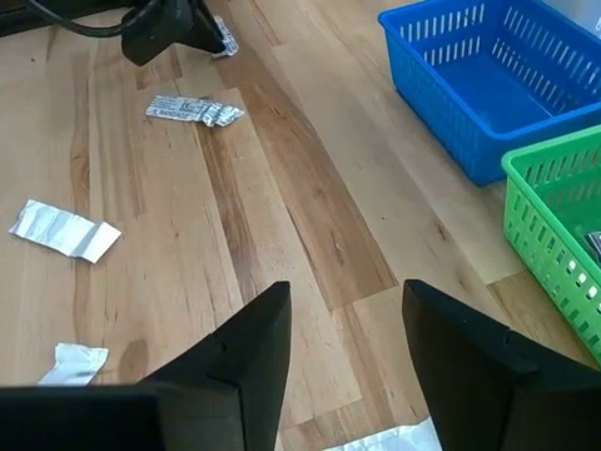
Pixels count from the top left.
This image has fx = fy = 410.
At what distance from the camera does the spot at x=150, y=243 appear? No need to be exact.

about 27 cm

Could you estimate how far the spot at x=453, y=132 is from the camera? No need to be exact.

about 26 cm

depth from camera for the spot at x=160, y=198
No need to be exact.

about 29 cm

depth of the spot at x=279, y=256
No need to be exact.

about 25 cm

